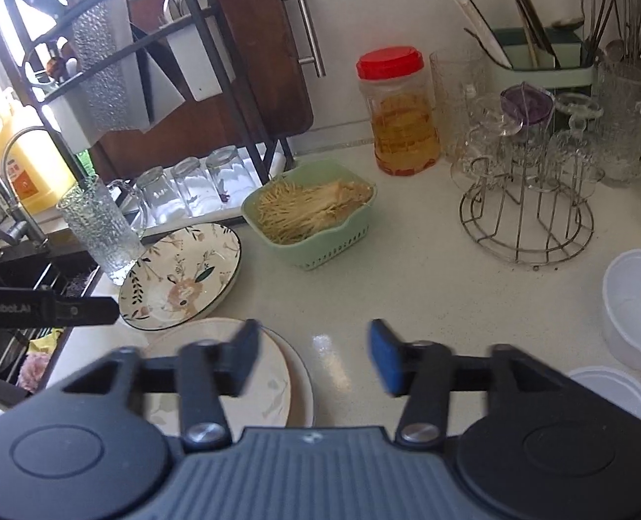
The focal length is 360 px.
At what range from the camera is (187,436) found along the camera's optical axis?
0.179ft

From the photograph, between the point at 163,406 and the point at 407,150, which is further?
the point at 407,150

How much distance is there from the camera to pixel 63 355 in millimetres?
417

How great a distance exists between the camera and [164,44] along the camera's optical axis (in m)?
0.341

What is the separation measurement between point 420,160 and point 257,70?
0.853ft

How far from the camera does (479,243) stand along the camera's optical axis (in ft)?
1.214

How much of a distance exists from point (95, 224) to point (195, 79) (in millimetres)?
235

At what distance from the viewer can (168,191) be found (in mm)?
557

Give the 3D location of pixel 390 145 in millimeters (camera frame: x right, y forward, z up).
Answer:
(98, 478, 157)

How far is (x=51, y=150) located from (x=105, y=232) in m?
0.516

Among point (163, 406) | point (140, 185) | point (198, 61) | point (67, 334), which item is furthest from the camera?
point (140, 185)

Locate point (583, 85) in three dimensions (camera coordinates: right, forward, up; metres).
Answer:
(0.353, 0.348, 0.224)

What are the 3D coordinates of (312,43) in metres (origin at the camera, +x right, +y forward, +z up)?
(-0.010, 0.423, 0.288)

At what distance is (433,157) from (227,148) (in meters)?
0.301

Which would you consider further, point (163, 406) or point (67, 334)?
point (67, 334)

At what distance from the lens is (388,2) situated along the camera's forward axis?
0.408 metres

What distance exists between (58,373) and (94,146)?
0.360 m

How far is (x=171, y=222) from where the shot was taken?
1.747 ft

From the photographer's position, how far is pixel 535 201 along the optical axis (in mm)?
386

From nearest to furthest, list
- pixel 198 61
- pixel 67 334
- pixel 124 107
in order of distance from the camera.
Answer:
pixel 198 61 → pixel 124 107 → pixel 67 334

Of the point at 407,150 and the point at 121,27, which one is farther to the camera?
the point at 407,150

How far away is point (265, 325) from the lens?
0.377 m

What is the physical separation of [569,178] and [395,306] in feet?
0.846
